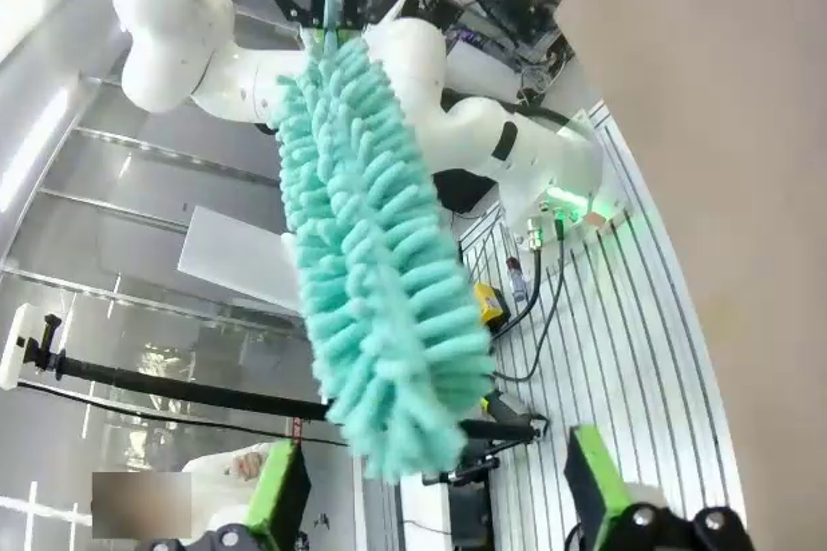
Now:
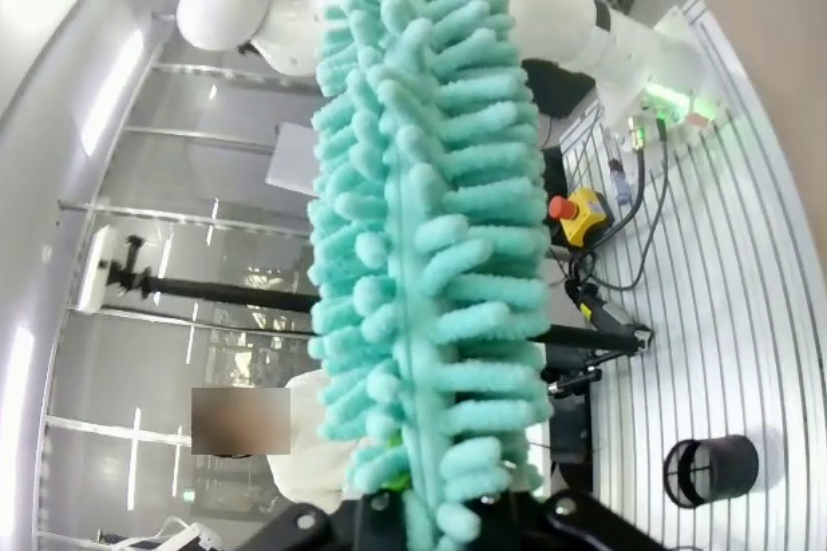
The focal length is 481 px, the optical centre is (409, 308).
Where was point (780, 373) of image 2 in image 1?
[675, 452]
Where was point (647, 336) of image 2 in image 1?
[542, 424]
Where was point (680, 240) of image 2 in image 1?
[574, 332]
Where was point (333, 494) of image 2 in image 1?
out of view
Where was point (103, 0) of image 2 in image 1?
[37, 52]
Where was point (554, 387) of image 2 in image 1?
[453, 475]
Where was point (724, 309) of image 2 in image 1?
[618, 396]
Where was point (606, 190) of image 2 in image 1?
[504, 287]
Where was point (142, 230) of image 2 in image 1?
[46, 298]
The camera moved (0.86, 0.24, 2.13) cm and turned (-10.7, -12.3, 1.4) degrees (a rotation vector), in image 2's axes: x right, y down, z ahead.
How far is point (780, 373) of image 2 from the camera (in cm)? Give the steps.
Match in image 1: (675, 452)
Lens distortion: too large to triangulate
Estimated depth ≈ 44.0 cm
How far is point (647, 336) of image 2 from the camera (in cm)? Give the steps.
Match in image 1: (542, 424)
Lens distortion: too large to triangulate
Estimated depth ≈ 66.3 cm
